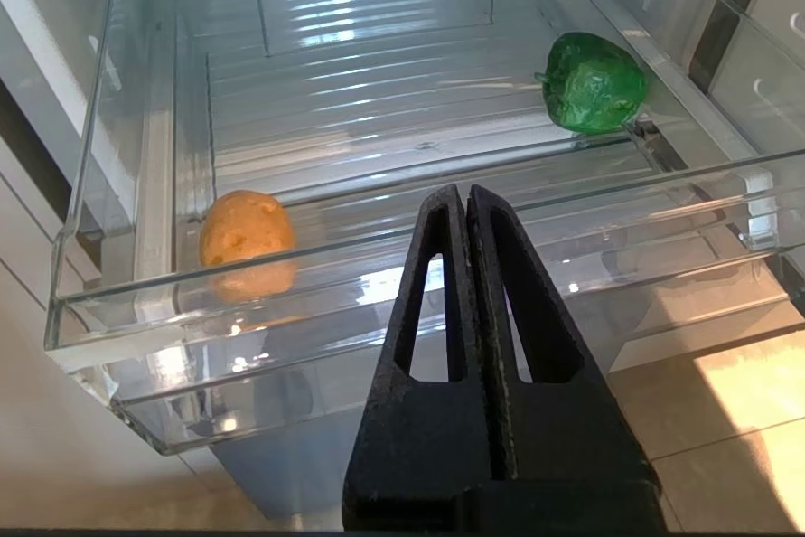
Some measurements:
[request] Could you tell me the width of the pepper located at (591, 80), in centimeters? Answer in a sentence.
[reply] Side to side, the width of the pepper located at (591, 80) is about 8.6 cm.
